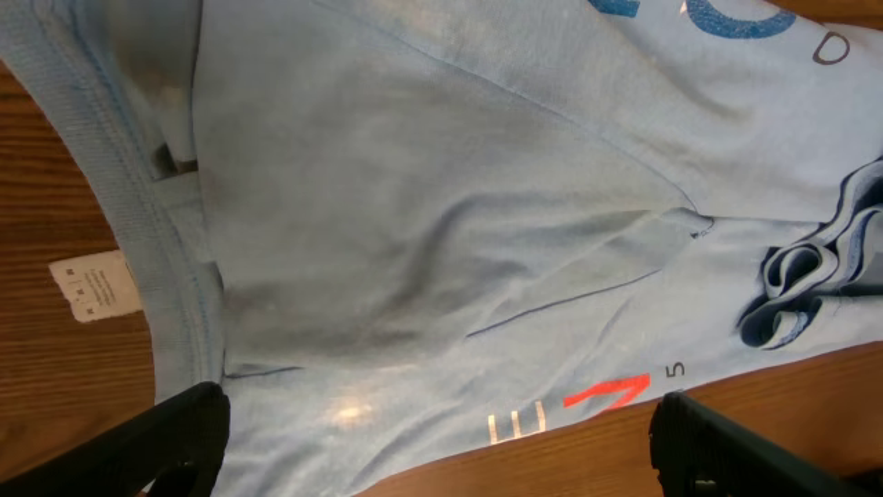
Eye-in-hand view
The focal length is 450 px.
- A person stands in front of the camera, facing it. Which of their hands, right or left, is farther from the small white tag at (93,276)?
- Left.
- Does the small white tag at (93,276) fall inside the right half of the frame?
- No.
